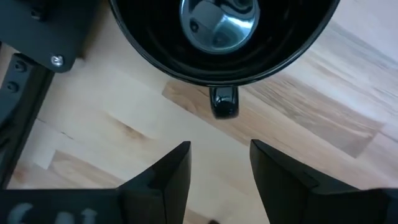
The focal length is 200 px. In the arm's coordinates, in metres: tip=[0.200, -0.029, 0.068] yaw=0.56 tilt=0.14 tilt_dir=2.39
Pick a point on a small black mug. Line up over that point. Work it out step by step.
Small black mug: at (224, 37)
Where the gripper would land: (215, 115)
Offset right in the picture: about 0.007 m
Offset up in the picture: about 0.070 m
Picture right, in the arm's axes = (cos(yaw), sin(yaw)) = (cos(0.56), sin(0.56)) = (0.847, 0.531)
Picture up, in the arm's axes = (-sin(yaw), cos(yaw)) = (-0.531, 0.847)
Move = offset right * picture right + offset up * picture up = 0.007 * (0.847, 0.531) + 0.070 * (-0.531, 0.847) = (-0.031, 0.063) m
Target = tip + move = (0.200, -0.029) + (-0.031, 0.063) = (0.169, 0.034) m
Distance to move = sqrt((-0.031)^2 + 0.063^2) = 0.070 m
Lined up already (within 0.02 m)? 0.070 >= 0.02, so no
